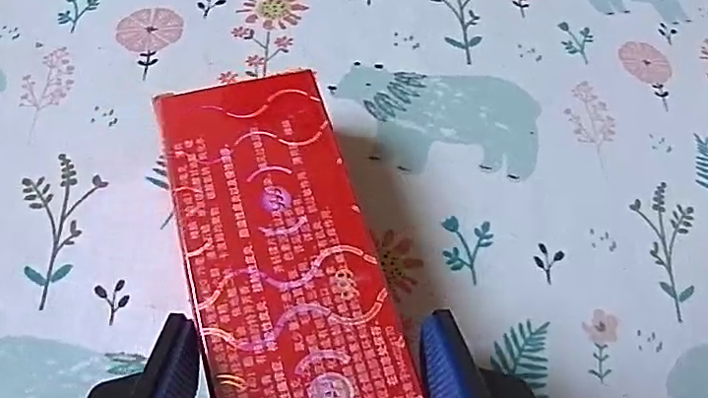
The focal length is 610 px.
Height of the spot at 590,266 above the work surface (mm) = 0
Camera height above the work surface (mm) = 141
